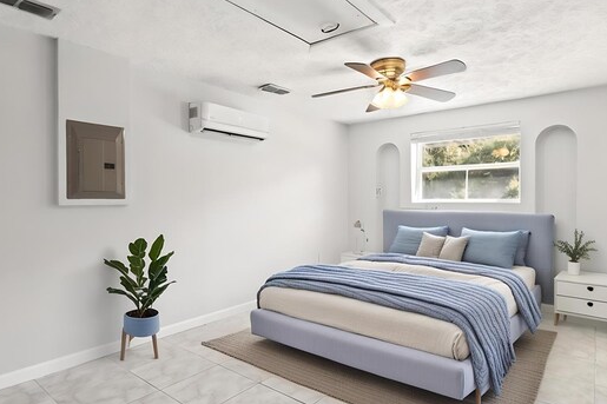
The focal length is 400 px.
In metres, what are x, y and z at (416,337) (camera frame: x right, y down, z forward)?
(0.74, 0.88, 2.59)

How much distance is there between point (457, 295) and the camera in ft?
9.29

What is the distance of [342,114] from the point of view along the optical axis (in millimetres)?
5509

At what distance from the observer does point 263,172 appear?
4889mm

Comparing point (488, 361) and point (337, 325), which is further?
point (337, 325)

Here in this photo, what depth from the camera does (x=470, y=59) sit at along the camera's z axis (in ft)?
10.9

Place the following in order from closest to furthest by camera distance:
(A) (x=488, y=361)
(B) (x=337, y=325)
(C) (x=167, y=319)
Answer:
(A) (x=488, y=361), (B) (x=337, y=325), (C) (x=167, y=319)

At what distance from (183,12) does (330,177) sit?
3.60 meters

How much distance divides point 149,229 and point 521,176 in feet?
13.4

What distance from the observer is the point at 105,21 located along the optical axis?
9.20ft

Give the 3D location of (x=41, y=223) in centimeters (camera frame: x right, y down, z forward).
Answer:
(-195, 16, 312)

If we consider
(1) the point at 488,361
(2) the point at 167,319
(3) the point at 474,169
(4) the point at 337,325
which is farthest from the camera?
(3) the point at 474,169

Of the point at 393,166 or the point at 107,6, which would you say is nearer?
the point at 107,6

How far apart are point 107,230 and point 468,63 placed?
11.1ft

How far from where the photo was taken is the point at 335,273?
11.9 feet

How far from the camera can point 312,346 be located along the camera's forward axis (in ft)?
10.1

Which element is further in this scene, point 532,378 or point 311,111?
point 311,111

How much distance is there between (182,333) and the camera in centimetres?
394

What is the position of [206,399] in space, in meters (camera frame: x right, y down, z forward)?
(-0.63, 1.29, 2.65)

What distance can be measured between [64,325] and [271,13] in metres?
2.80

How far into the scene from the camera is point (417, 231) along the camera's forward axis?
16.3 ft

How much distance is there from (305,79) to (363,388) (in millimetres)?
2795

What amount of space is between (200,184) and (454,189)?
324 cm
